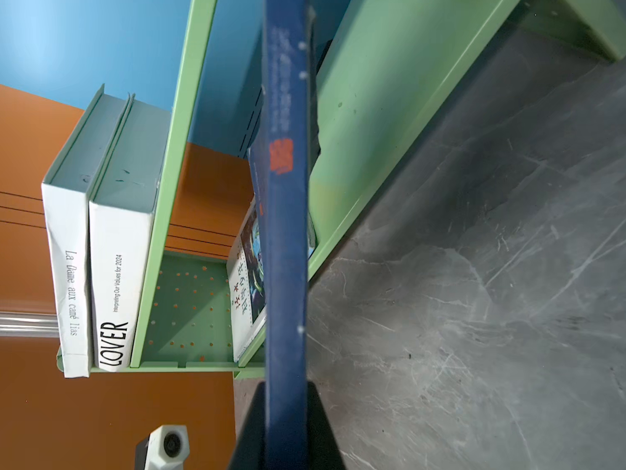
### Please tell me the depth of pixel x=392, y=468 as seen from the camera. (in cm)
32.1 cm

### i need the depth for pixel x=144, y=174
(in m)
0.216 m

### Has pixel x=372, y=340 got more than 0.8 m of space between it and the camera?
no

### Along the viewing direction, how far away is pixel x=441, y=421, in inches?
11.2 in

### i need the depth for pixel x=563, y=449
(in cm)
21.3 cm

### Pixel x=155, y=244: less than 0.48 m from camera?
yes

